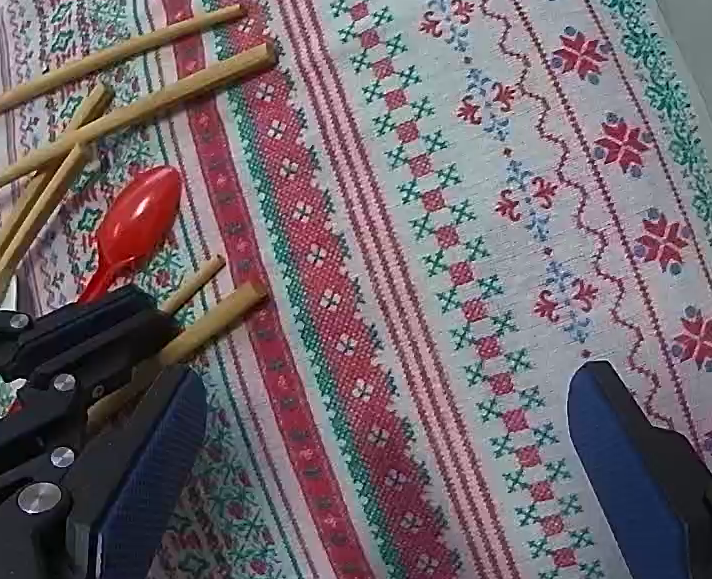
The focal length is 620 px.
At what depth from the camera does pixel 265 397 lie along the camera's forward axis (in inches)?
8.03

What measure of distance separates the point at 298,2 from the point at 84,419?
15.5 centimetres

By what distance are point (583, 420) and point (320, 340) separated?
103 millimetres

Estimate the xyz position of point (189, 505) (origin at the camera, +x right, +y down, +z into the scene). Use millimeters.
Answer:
(-63, 83, 220)

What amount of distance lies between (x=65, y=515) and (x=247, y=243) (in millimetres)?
139

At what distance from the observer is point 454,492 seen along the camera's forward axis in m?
0.177

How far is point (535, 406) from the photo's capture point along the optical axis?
0.167 meters

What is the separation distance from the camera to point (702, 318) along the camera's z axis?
149mm

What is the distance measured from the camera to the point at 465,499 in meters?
0.176

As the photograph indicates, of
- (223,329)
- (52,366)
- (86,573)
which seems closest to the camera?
(86,573)

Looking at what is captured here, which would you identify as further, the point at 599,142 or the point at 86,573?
the point at 599,142

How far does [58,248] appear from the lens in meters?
0.248

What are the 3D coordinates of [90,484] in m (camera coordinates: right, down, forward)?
(-0.039, 0.030, 0.083)

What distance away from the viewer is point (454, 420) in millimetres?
177

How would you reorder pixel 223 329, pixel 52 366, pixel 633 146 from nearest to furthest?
pixel 633 146
pixel 52 366
pixel 223 329

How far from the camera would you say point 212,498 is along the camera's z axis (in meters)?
0.215

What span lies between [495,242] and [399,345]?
1.66 inches

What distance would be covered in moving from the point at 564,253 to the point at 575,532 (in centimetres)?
8.2

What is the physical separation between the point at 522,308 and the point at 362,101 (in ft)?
0.265

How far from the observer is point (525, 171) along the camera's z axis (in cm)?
16.6

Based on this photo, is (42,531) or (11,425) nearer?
(42,531)

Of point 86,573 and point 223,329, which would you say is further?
point 223,329

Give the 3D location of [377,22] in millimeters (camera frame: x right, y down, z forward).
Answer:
(6, -84, 183)
